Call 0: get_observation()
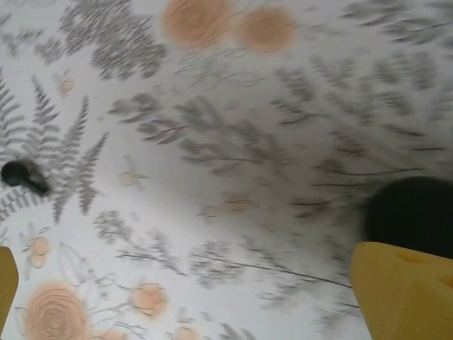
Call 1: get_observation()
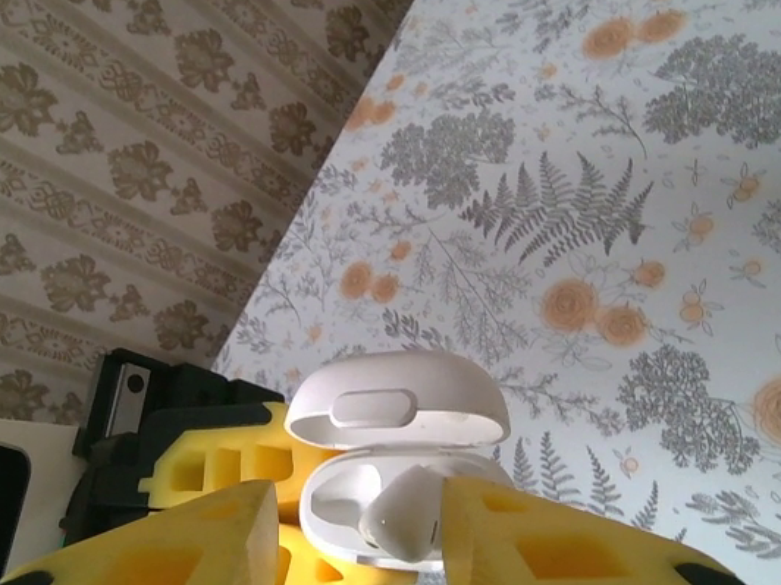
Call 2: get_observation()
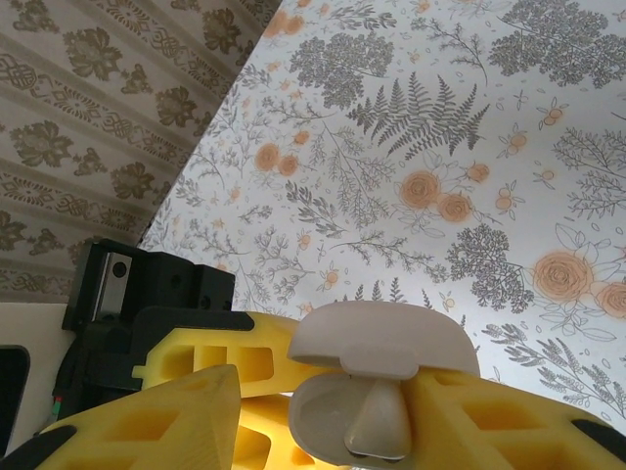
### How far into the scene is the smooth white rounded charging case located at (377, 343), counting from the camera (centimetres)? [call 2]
8.4 cm.

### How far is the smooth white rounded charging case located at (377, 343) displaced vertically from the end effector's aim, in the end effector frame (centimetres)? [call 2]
1.5 cm up.

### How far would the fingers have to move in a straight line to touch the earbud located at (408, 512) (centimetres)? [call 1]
0.9 cm.

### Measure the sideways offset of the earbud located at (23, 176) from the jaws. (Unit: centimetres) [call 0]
9.4 cm to the left.

